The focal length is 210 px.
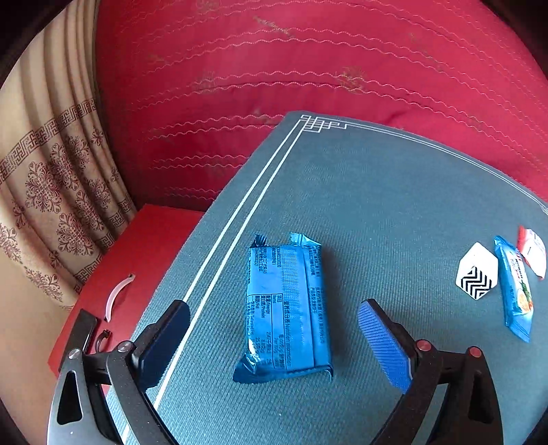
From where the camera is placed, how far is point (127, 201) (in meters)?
0.64

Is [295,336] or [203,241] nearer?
[295,336]

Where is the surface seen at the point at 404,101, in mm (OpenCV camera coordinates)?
(267, -289, 305)

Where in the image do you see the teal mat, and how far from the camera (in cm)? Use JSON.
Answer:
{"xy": [394, 205], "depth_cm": 18.9}

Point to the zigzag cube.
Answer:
(476, 270)

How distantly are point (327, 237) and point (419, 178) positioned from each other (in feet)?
0.55

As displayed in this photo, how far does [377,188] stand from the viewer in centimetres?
20.7

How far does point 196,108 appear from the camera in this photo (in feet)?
1.33

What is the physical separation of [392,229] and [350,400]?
5.72 inches

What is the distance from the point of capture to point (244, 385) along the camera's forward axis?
0.344 ft

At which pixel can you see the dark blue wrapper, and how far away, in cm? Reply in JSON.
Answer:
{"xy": [285, 307], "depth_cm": 11.2}

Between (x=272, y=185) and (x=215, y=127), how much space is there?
336 mm

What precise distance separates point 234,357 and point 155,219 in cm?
46.2

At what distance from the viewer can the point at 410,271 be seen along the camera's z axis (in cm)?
14.4

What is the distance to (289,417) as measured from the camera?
0.299 feet

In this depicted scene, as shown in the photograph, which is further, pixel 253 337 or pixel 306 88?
pixel 306 88

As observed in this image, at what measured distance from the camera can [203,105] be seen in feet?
1.31

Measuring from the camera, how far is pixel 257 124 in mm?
419

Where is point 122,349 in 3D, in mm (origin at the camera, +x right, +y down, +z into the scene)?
(-61, 43, 60)

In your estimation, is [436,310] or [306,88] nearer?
[436,310]
